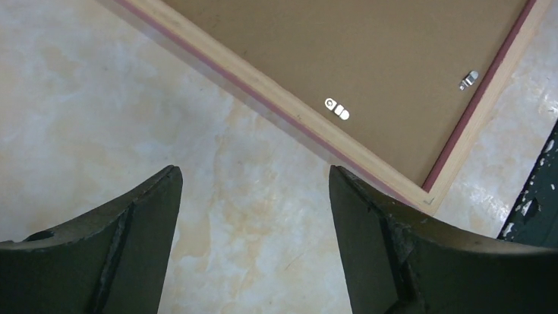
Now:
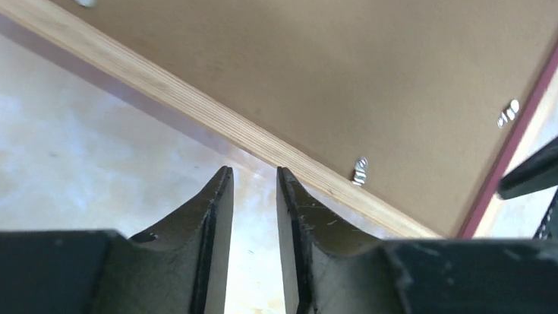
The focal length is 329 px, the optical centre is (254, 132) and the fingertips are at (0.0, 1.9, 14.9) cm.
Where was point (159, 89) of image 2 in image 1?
[175, 25]
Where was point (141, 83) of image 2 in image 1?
[164, 20]
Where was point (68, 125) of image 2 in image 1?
[117, 49]
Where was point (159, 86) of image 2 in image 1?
[176, 23]
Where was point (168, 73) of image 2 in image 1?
[182, 16]
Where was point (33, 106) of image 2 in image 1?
[97, 35]
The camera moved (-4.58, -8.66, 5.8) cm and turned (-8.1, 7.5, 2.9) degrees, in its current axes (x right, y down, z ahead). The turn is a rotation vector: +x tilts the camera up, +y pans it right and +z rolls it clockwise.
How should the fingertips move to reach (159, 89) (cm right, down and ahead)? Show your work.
In image 1: (175, 25)
Lens distortion: small
Without the rotation = (175, 25) rotated by (8.1, -7.5, -2.9) degrees = (114, -30)
Shift in y = -30 - 89 = -119 px
Pixels from centre = -30 - 132 = -162 px
Depth = (focal length * move down - pixels from centre * move ahead) / shift = (329 * (-8.66) - (-162) * 5.8) / (-119) = (-2849.14 - (-939.6)) / (-119) = -1909.54 / (-119) = 16.0 cm
Right of the camera = (x - centre x) * depth / focal length = (159 - 254) * 16.0 / 329 = -4.6 cm
Down from the camera = (y - centre y) * depth / focal length = (89 - 132) * 16.0 / 329 = -2.1 cm
From the fingertips = (right, down, depth) - fingertips = (-4.6, -2.1, 16.0) - (0.0, 1.9, 14.9) = (-4.6, -4.0, 1.1) cm
If I closed now, would that point be between the fingertips? no
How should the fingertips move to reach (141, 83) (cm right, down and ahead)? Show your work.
In image 1: (164, 20)
Lens distortion: small
Without the rotation = (164, 20) rotated by (8.1, -7.5, -2.9) degrees = (101, -36)
Shift in y = -36 - 83 = -119 px
Pixels from centre = -36 - 132 = -168 px
Depth = (focal length * move down - pixels from centre * move ahead) / shift = (329 * (-8.66) - (-168) * 5.8) / (-119) = (-2849.14 - (-974.4)) / (-119) = -1874.74 / (-119) = 15.8 cm
Right of the camera = (x - centre x) * depth / focal length = (141 - 254) * 15.8 / 329 = -5.4 cm
Down from the camera = (y - centre y) * depth / focal length = (83 - 132) * 15.8 / 329 = -2.4 cm
From the fingertips = (right, down, depth) - fingertips = (-5.4, -2.4, 15.8) - (0.0, 1.9, 14.9) = (-5.4, -4.3, 0.9) cm
If I closed now, would that point be between the fingertips? no
